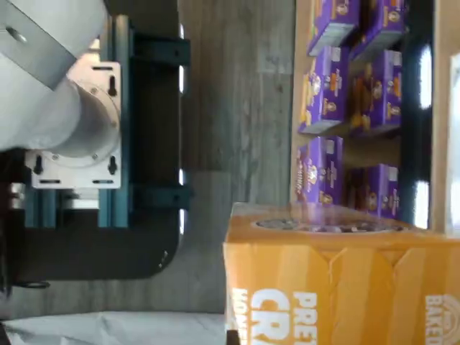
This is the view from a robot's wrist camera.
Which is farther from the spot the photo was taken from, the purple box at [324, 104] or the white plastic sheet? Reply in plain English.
The white plastic sheet, by depth.
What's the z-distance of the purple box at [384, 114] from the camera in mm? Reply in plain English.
The purple box at [384, 114] sits about 821 millimetres away.
